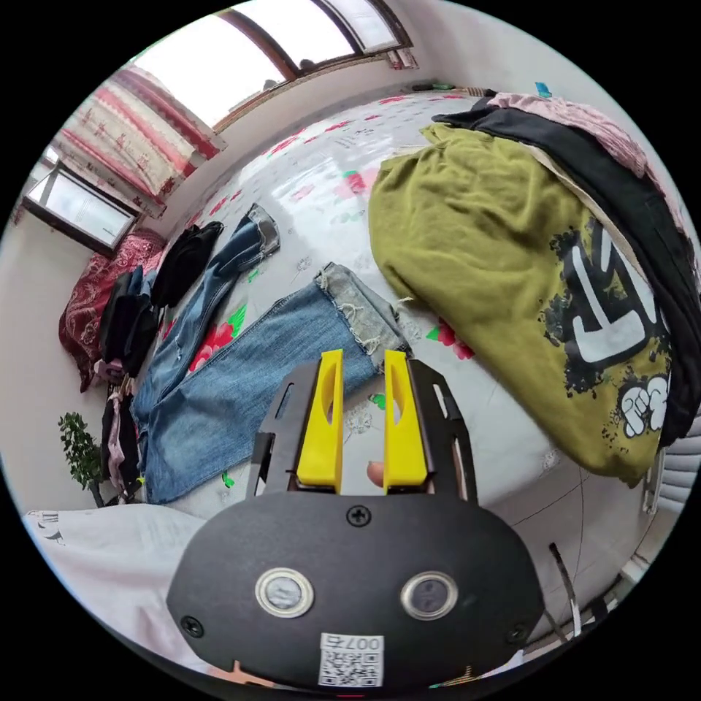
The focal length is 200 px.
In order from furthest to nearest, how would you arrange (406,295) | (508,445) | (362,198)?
1. (362,198)
2. (406,295)
3. (508,445)

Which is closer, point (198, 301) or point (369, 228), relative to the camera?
point (369, 228)

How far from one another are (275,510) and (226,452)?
324mm

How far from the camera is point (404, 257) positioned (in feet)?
0.768

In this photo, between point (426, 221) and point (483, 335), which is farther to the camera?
point (426, 221)

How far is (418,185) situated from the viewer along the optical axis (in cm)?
27.1

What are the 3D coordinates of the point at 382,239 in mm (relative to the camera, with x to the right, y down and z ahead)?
(44, -172, 270)

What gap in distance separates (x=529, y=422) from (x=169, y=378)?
718mm

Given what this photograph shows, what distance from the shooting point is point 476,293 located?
197mm

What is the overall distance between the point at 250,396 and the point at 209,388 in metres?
0.110

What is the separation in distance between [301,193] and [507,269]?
1.706 ft

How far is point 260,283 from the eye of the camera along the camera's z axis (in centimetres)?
37.0

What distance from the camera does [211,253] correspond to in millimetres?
555

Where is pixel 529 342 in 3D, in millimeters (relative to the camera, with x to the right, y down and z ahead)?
(191, -16, 171)

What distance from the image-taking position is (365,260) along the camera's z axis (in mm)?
288

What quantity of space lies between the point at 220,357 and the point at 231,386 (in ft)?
0.239

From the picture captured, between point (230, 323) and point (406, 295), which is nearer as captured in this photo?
point (406, 295)

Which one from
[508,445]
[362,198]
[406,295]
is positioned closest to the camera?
[508,445]

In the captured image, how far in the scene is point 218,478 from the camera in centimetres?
28.3

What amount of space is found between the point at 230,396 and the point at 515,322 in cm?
40.0

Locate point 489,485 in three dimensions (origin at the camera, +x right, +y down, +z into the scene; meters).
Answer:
(0.142, 0.132, 0.159)

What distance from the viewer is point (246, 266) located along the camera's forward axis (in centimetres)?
40.2

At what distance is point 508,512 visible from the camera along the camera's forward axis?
142 mm
